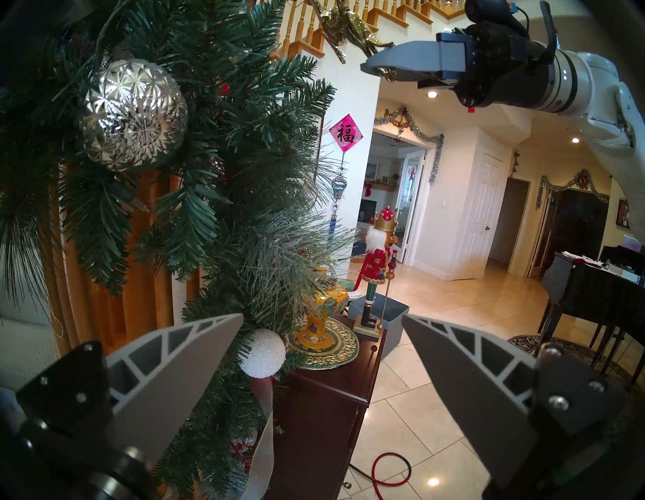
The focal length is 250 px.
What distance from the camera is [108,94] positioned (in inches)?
4.66
